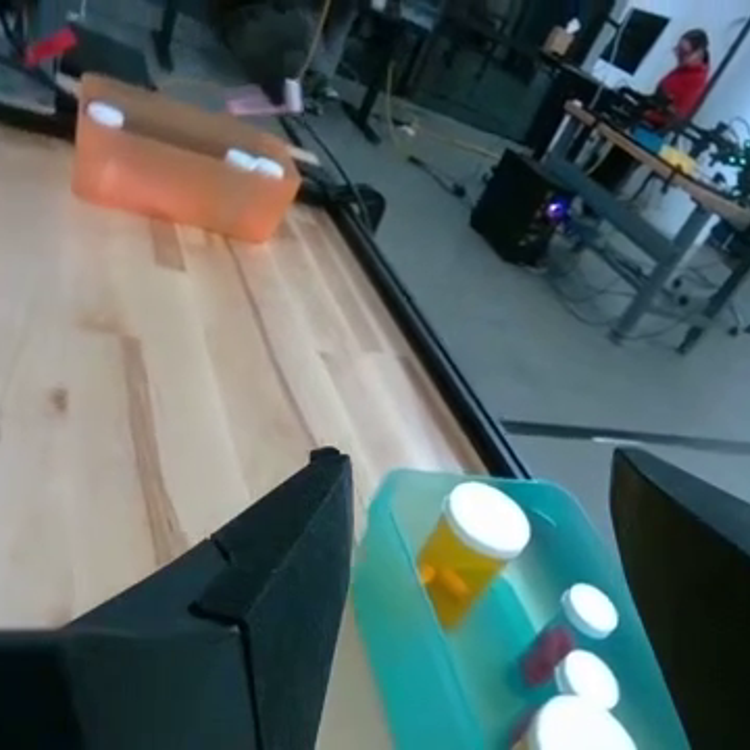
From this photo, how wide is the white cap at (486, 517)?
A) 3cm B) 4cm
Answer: B
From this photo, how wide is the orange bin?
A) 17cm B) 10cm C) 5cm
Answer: A
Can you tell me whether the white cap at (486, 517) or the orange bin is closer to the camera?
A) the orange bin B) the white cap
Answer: B
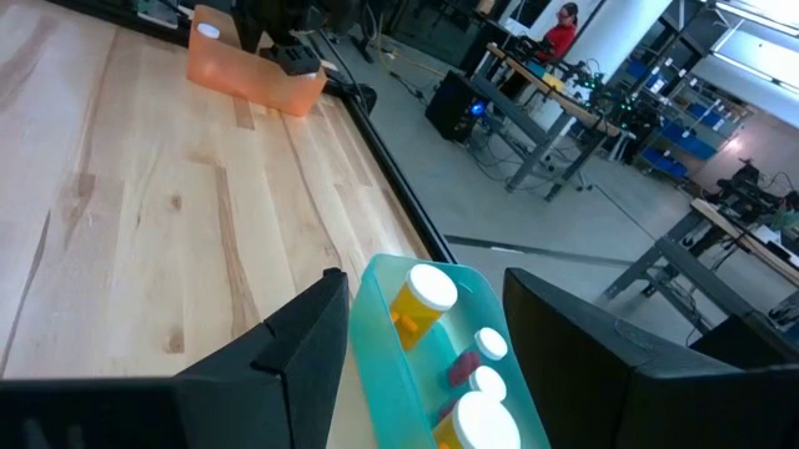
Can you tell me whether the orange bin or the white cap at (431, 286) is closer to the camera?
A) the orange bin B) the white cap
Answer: B
